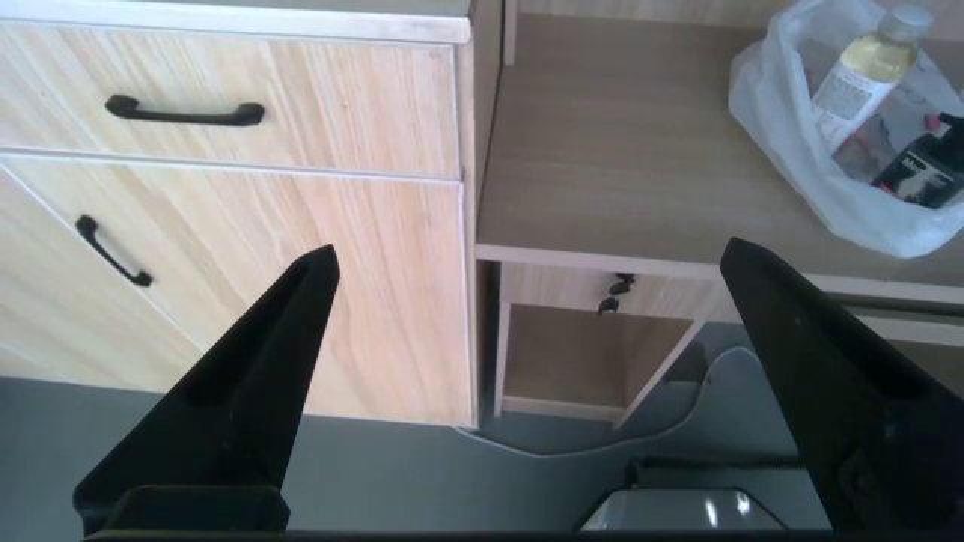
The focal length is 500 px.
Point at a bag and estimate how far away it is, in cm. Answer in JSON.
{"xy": [898, 228], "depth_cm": 44.5}
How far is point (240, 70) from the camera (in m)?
0.351
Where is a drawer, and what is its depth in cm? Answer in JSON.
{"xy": [356, 98], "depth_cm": 36.1}
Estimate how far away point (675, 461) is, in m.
1.052
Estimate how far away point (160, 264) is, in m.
0.578
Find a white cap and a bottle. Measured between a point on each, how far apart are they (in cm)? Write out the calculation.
White cap: at (895, 24), depth ~ 46.0 cm
Bottle: at (875, 62), depth ~ 48.3 cm
Gap in the image plane ~ 2.5 cm
Depth gap = 48.3 - 46.0 = 2.3 cm
Distance = sqrt(gap in the image plane**2 + depth gap**2) = sqrt(2.5**2 + 2.3**2) = 3.4 cm
